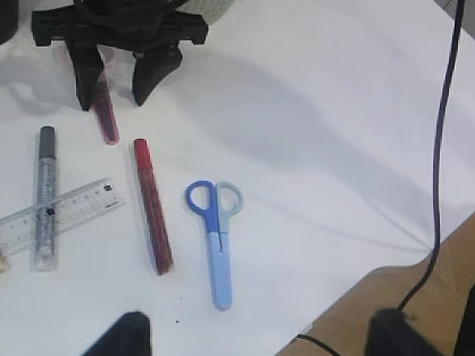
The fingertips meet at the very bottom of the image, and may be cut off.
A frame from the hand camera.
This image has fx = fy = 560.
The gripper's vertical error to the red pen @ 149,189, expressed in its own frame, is 8.8 centimeters down.
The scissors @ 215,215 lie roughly 37.0 centimeters from the fingertips.
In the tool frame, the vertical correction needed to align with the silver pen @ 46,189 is 7.6 centimeters down.
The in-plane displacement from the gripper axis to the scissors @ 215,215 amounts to 3.5 centimeters to the left and 11.3 centimeters down.
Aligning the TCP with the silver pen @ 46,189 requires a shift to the left.
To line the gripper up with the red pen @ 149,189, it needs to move 9.0 centimeters to the left.
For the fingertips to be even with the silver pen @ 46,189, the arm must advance 31.4 centimeters.
